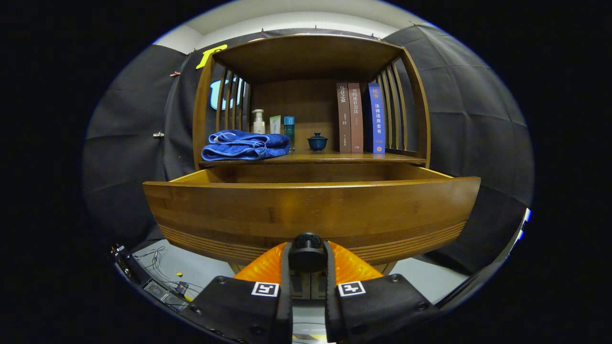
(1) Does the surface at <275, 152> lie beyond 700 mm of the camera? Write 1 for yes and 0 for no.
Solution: 0
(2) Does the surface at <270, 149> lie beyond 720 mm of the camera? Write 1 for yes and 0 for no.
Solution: 0
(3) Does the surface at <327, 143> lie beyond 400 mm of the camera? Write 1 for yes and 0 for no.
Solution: 1
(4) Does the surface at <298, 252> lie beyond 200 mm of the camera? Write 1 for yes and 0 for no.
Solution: 0
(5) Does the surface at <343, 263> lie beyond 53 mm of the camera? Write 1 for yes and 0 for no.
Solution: 1
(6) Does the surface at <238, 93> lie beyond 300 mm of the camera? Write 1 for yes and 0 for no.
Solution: 1
